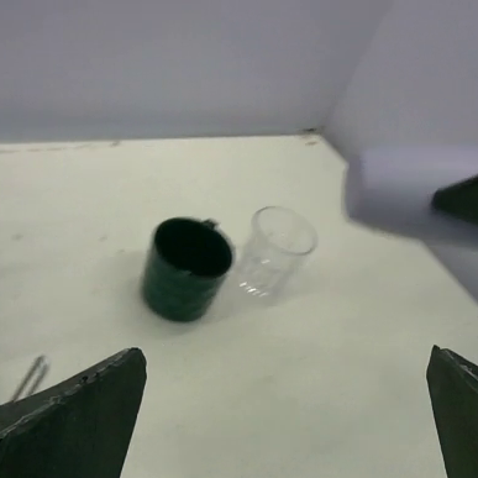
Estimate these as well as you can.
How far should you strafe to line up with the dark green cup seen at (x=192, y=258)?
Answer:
Left 12.5cm
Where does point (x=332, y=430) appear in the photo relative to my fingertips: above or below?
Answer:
Below
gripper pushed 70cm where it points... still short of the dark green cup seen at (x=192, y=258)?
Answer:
No
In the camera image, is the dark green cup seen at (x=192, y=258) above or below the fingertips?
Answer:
Above
